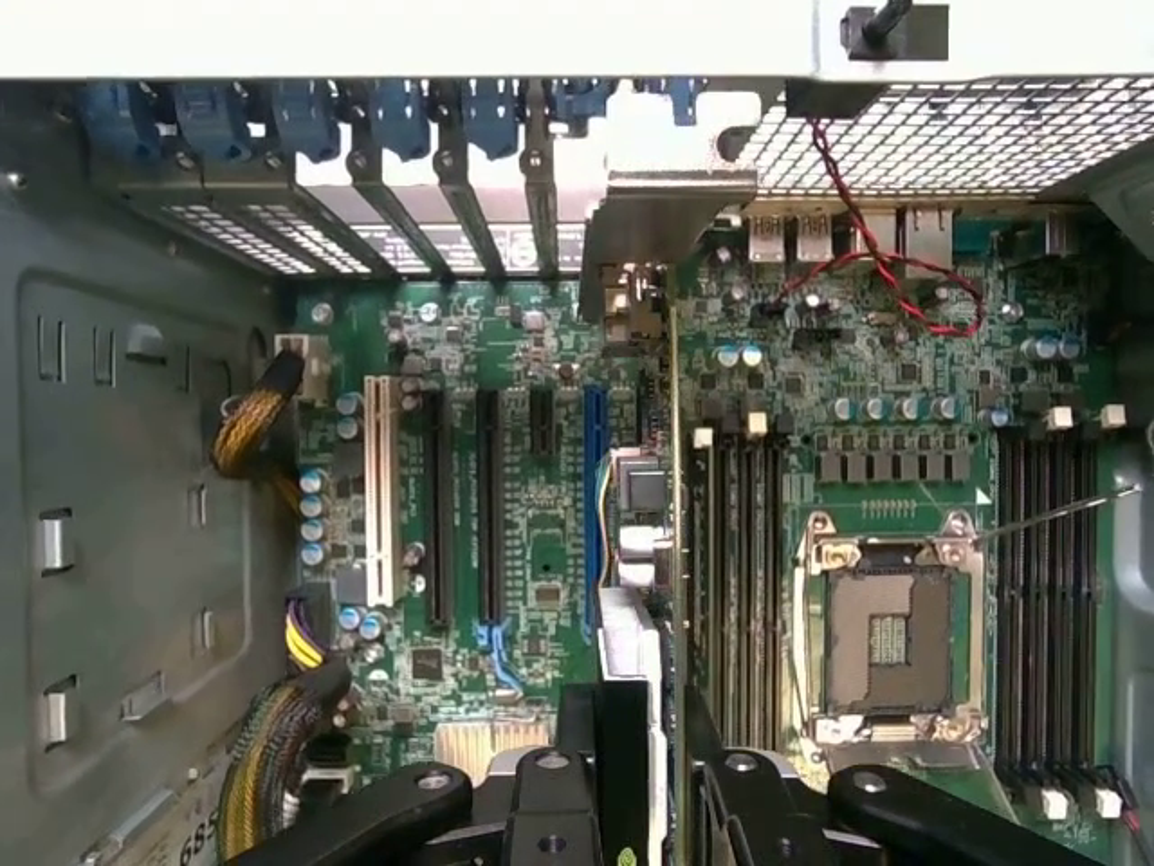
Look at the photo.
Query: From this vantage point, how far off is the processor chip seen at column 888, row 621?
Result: I'd estimate 27.9 cm.
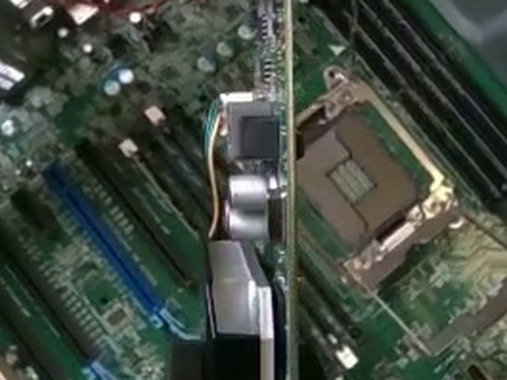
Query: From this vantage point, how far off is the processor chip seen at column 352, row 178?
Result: I'd estimate 37.9 cm.
